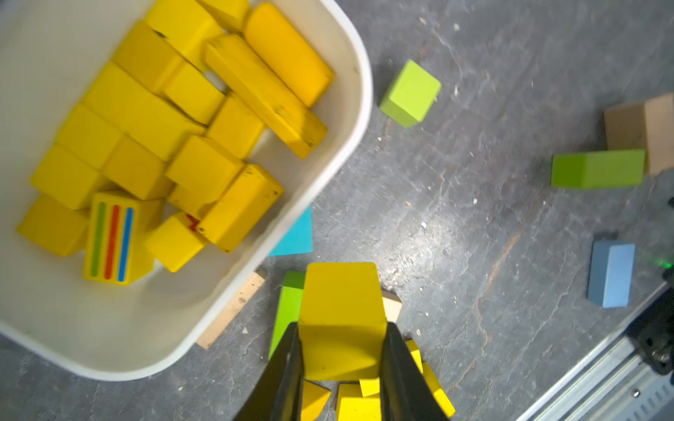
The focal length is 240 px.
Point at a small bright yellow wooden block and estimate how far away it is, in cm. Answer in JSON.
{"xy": [253, 192], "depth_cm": 16.5}
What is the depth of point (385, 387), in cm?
8.3
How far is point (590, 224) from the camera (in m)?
0.235
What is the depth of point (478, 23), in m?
0.198
